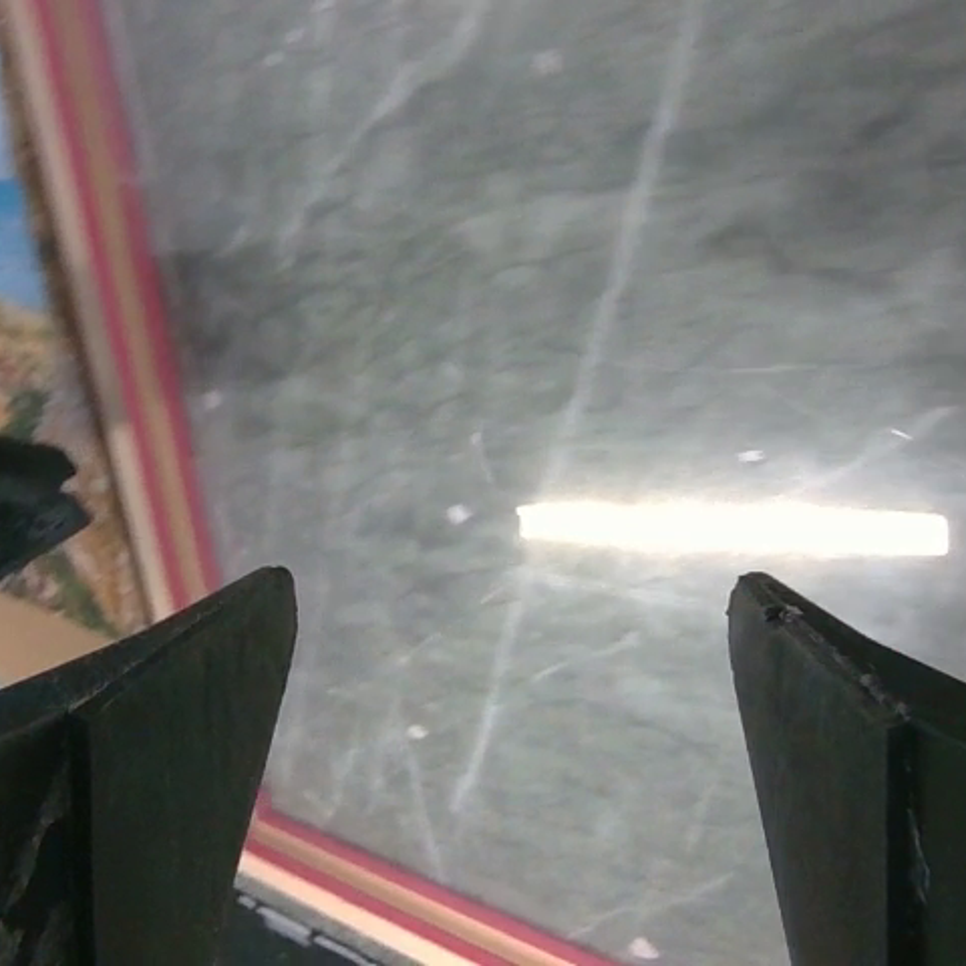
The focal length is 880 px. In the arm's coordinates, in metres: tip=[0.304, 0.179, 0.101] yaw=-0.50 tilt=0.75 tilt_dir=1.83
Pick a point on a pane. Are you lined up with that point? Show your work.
Pane: at (645, 302)
Spot straight below the gripper: (719, 449)
Offset right in the picture ~ -0.021 m
Offset up in the picture ~ 0.035 m
Picture right, in the arm's axes = (cos(yaw), sin(yaw)) = (cos(-0.50), sin(-0.50)) = (0.878, -0.479)
Picture up, in the arm's axes = (-sin(yaw), cos(yaw)) = (0.479, 0.878)
Move = offset right * picture right + offset up * picture up = -0.021 * (0.878, -0.479) + 0.035 * (0.479, 0.878) = (-0.002, 0.041) m
Target = tip + move = (0.304, 0.179) + (-0.002, 0.041) = (0.302, 0.220) m
Length of the move = sqrt((-0.002)**2 + 0.041**2) = 0.041 m
Lined up (within 0.02 m)? 0.041 >= 0.02, so no
